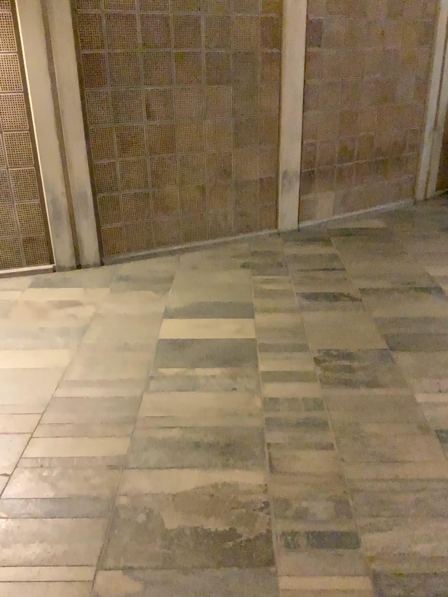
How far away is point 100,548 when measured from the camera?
1985 mm

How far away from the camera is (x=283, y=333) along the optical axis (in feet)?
11.5

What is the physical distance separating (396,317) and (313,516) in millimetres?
1865

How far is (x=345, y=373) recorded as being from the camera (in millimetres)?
3028

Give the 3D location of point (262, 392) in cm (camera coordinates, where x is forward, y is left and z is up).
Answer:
(289, -19, -48)

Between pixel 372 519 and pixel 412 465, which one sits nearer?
pixel 372 519

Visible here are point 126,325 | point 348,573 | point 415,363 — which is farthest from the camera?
point 126,325

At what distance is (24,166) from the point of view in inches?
166

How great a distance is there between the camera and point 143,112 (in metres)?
4.42

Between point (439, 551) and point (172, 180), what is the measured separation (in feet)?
11.7

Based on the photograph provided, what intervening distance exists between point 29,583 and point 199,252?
10.9 ft

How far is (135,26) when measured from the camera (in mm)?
4167

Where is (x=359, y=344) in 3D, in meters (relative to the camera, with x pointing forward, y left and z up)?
(3.33, -0.79, -0.27)

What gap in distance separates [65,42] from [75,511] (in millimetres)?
3188

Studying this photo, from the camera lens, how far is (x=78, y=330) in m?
3.59

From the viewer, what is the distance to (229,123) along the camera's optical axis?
15.7 ft

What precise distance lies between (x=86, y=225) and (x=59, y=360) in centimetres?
157

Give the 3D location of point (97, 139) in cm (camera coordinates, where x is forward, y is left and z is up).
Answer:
(433, 95, 119)

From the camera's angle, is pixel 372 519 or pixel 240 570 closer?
pixel 240 570

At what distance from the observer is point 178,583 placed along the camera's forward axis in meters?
1.84

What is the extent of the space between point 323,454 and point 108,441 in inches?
37.5

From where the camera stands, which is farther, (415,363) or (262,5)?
(262,5)

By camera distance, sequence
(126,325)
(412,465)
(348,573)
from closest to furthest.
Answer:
(348,573) → (412,465) → (126,325)
